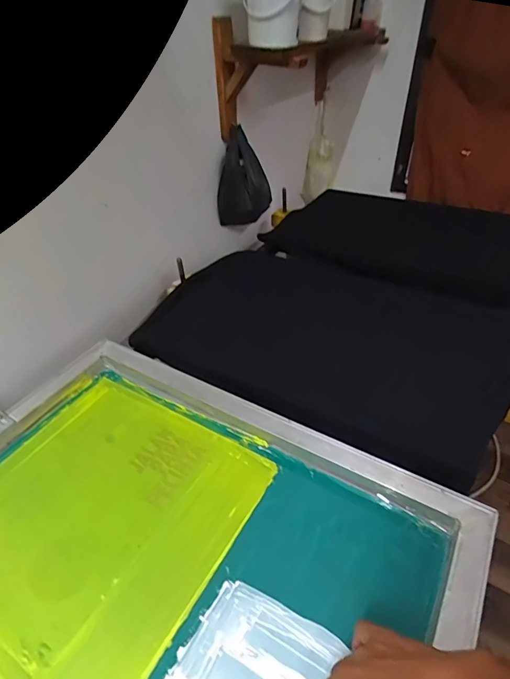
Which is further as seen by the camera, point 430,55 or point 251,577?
point 430,55

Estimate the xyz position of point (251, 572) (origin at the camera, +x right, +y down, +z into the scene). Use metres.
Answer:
(-0.004, 0.265, 0.467)

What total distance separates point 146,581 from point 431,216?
105.3cm

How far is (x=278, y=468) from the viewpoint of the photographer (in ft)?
1.859

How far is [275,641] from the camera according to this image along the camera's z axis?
41.6 centimetres

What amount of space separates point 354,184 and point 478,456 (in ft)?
3.654

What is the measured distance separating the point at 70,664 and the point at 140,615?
7.3 centimetres

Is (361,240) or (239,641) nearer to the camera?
(239,641)

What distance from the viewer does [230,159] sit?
3.435 feet

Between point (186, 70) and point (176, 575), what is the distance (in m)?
1.010

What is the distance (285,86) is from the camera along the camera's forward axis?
4.452 ft

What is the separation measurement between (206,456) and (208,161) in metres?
0.805

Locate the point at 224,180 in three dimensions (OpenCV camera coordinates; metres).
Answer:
(-0.079, -0.420, 1.083)

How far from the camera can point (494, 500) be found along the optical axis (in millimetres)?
1389

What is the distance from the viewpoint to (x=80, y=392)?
69.6 cm

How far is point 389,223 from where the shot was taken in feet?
3.846

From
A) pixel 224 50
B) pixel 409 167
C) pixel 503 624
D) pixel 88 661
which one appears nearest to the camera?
pixel 88 661

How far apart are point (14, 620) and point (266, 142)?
1.502 meters

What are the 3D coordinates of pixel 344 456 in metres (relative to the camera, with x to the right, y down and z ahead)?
(0.119, 0.156, 0.546)

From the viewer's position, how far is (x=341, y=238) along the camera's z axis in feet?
4.223

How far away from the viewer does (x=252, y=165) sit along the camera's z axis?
1.083m

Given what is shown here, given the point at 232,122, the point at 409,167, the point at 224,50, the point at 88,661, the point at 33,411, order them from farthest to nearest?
the point at 409,167 → the point at 232,122 → the point at 224,50 → the point at 33,411 → the point at 88,661

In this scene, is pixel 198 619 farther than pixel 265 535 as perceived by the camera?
No
